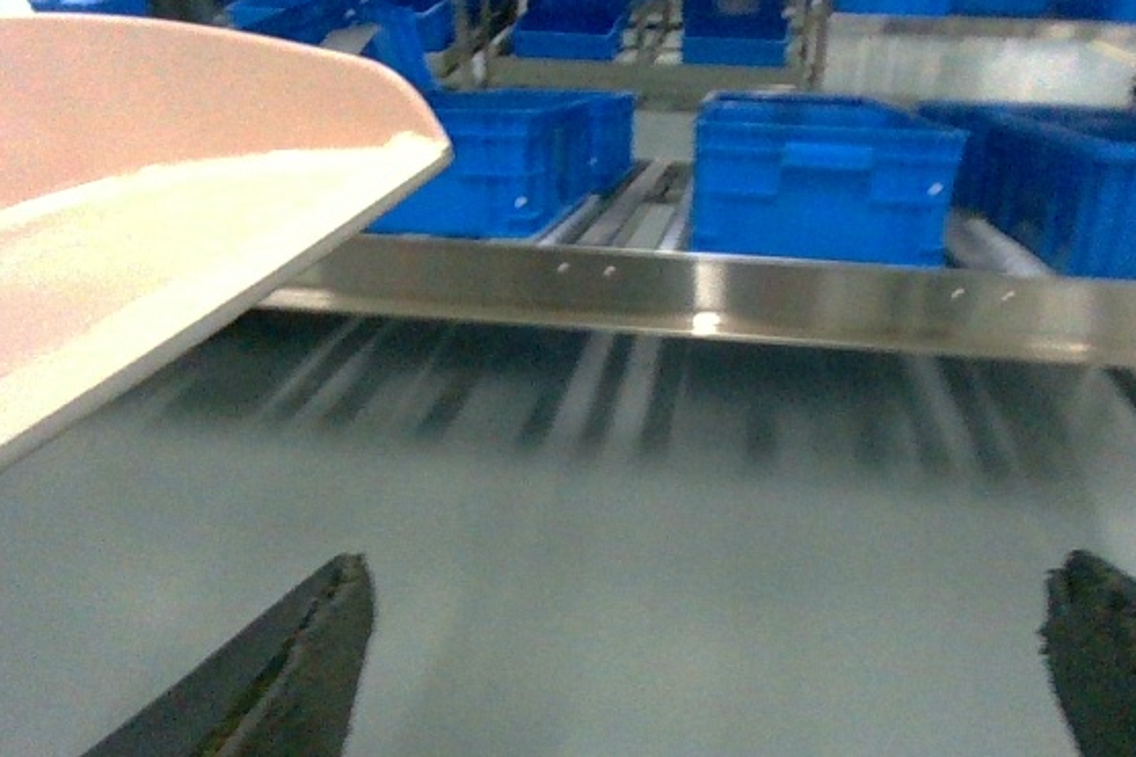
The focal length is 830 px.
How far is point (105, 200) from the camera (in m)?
0.29
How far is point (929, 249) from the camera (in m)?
1.01
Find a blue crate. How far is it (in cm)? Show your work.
Pixel: (802, 175)
Edge pixels: (696, 169), (950, 187)
Apparent size = √((950 − 696)² + (187 − 169)²) = 255 px
Real size ≈ 30.1 cm
Distance = focal length × real size ÷ apparent size = 830 × 30.1 ÷ 255 = 98.0 cm
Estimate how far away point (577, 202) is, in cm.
128.9
